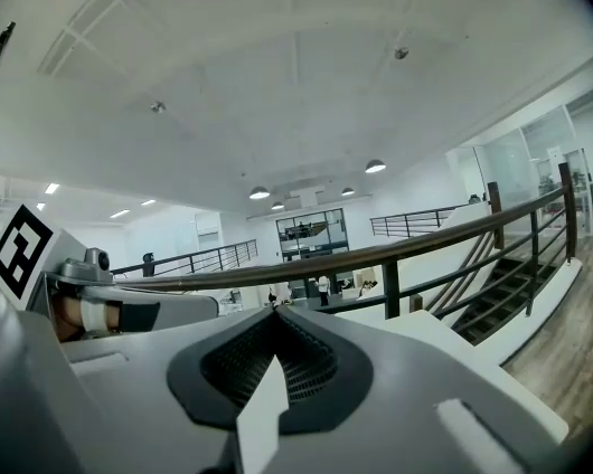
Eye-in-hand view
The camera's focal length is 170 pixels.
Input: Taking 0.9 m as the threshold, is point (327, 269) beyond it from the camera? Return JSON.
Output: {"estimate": false}
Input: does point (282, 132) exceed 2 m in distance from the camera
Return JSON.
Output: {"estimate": true}
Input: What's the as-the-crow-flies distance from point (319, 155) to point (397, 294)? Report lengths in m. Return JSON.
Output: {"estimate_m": 5.24}
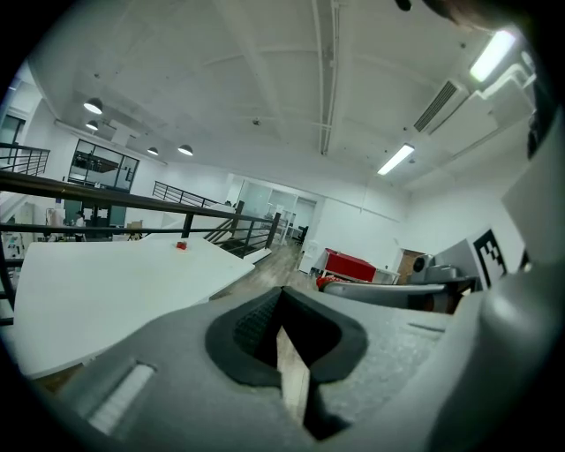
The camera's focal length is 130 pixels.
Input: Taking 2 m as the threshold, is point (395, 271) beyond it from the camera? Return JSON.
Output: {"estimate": true}
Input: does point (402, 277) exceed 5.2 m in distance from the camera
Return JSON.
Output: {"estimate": false}
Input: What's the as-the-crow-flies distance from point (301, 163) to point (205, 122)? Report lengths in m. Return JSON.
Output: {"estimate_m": 3.83}
